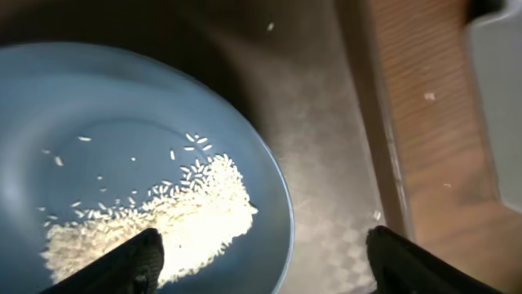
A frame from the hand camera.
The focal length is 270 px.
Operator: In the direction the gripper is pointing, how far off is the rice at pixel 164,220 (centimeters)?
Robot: Approximately 7.6 cm.
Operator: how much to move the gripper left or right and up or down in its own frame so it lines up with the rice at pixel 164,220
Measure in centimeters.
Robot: 7.0 cm to the left, then 5.8 cm down.
